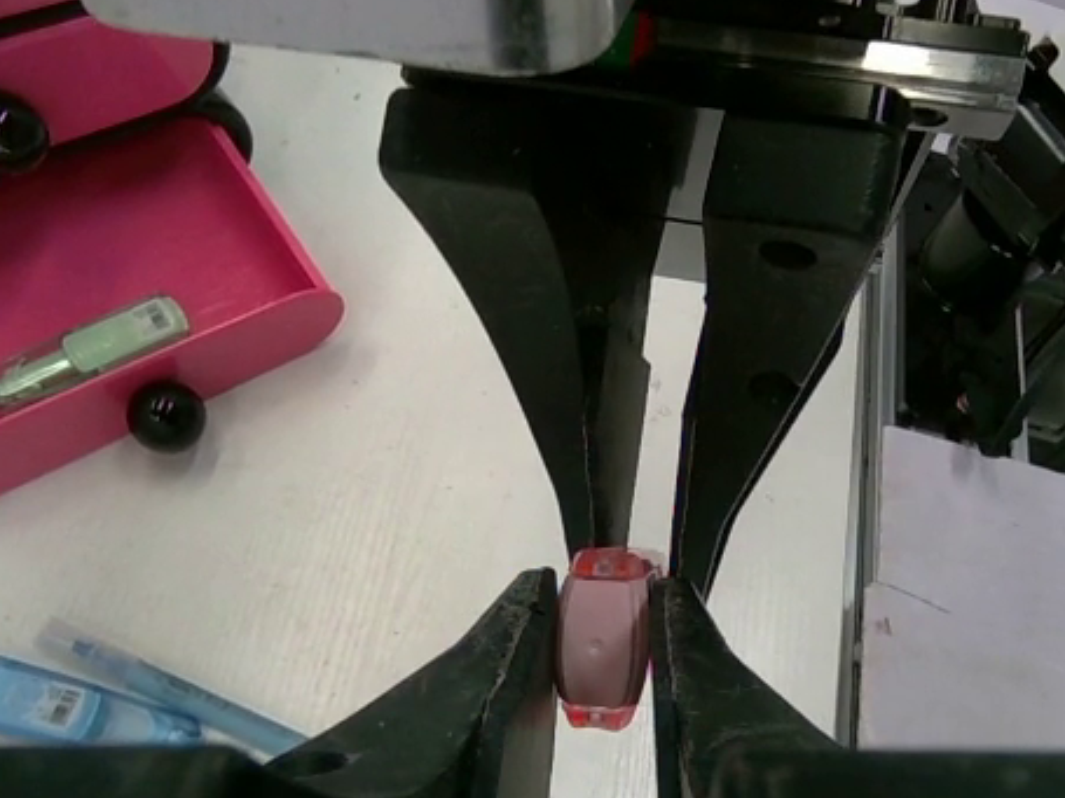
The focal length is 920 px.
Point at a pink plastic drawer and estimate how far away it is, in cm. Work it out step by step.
Pixel: (87, 76)
Edges: (34, 31), (69, 138)
Span in pixels = √((69 − 34)² + (138 − 31)²) = 113 px
Real span ≈ 4.3 cm
Distance = focal length × real span / span in pixels = 920 × 4.3 / 113 = 35.0 cm
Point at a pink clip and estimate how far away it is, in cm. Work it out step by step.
Pixel: (602, 602)
Edges: (592, 726), (614, 548)
Span in pixels = √((614 − 592)² + (726 − 548)²) = 179 px
Real span ≈ 2.7 cm
Distance = focal length × real span / span in pixels = 920 × 2.7 / 179 = 13.9 cm
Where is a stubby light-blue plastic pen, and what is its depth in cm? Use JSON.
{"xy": [92, 656], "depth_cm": 35.3}
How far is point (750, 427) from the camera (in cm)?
15.0
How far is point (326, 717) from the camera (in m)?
0.37
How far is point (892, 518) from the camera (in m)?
0.46
